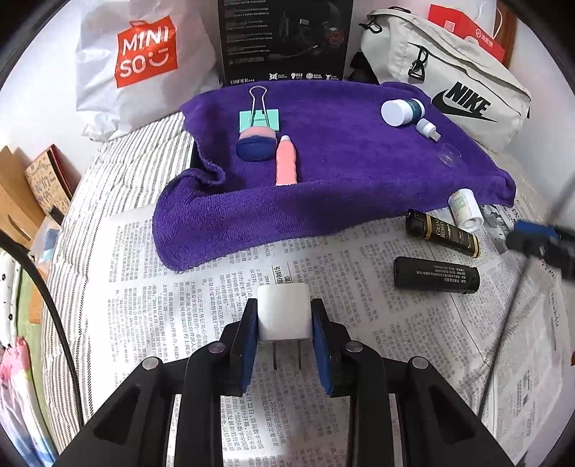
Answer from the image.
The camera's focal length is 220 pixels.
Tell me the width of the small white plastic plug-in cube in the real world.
Close to 1.0 inches.
